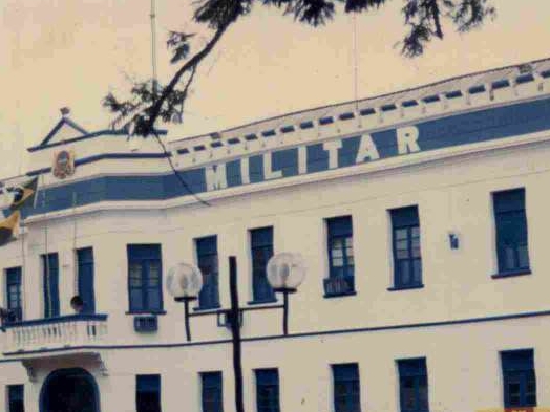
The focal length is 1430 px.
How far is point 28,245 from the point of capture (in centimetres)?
4211

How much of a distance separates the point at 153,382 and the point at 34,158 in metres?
8.06

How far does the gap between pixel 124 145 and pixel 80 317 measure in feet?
16.6

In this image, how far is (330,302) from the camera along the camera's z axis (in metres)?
35.7

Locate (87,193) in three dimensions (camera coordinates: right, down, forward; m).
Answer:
(-5.28, -0.35, 40.55)

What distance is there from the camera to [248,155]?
37.4 metres

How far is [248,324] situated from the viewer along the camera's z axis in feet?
122

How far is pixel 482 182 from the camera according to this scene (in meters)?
32.5

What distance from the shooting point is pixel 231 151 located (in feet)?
124

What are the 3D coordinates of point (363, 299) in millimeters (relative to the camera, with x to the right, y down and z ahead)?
(2171, 2286, 34974)

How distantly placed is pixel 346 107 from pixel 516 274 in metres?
8.68

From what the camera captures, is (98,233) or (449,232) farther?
(98,233)

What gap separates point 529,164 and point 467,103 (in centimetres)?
209

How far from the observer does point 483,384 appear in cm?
3231

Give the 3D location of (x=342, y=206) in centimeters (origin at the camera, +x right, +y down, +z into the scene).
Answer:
(167, 0, 3536)

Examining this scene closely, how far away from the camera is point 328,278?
117ft

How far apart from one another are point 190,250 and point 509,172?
10.5 metres

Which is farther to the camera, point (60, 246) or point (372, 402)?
point (60, 246)

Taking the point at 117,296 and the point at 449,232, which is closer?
the point at 449,232

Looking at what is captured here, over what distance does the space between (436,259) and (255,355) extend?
20.5ft

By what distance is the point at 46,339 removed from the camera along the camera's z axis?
40.3 m
